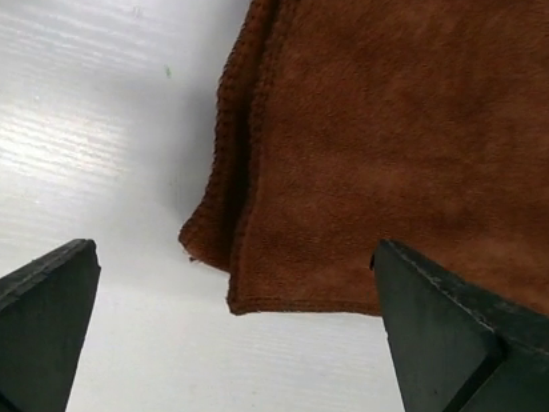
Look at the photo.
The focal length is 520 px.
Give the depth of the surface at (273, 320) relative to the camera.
25 cm
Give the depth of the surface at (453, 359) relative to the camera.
10 cm
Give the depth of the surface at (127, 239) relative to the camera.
22 cm
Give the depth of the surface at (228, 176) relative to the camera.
20 cm
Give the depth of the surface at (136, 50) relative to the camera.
19 cm
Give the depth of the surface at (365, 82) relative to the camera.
19 cm
